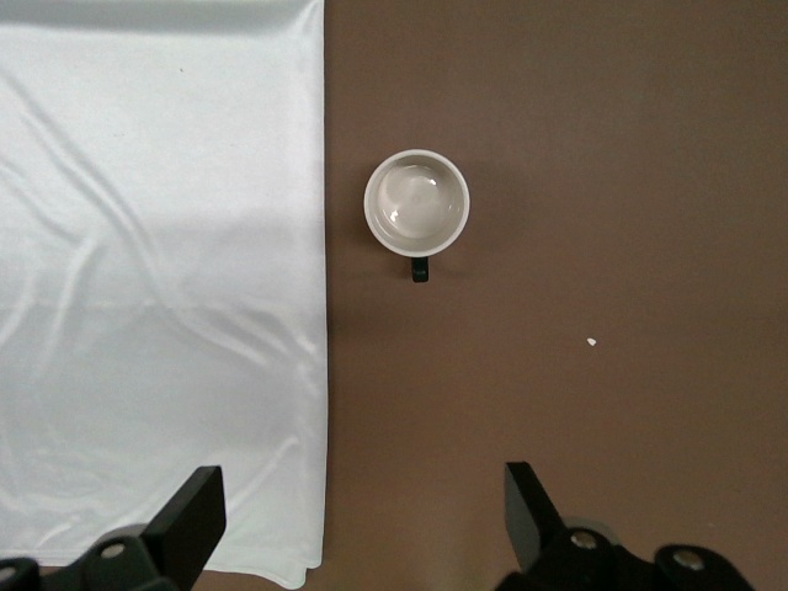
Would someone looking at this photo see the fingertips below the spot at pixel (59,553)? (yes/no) No.
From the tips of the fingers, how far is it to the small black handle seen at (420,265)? Around 321mm, I'd say.
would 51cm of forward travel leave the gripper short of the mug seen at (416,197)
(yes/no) no
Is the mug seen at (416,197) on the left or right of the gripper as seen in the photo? Confirmed: right.
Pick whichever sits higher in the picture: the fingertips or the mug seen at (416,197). In the picture, the mug seen at (416,197) appears higher than the fingertips.
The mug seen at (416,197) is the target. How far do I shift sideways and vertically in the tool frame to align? It's 35mm to the right and 125mm up.
